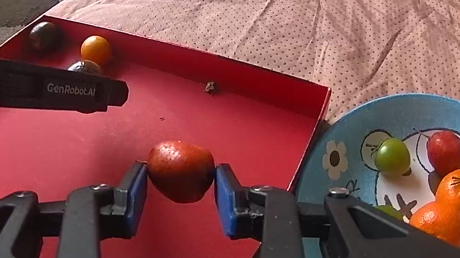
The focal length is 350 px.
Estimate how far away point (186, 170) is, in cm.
12.7
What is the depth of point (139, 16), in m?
0.405
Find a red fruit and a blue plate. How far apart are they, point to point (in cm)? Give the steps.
Red fruit: pixel (180, 175), depth: about 12.7 cm
Blue plate: pixel (348, 128), depth: about 22.8 cm
Gap across the image: about 12.0 cm
Depth gap = 22.8 - 12.7 = 10.1 cm
Total distance = sqrt(gap across the image^2 + depth gap^2) = sqrt(12.0^2 + 10.1^2) = 15.7 cm
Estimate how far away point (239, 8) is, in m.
0.390
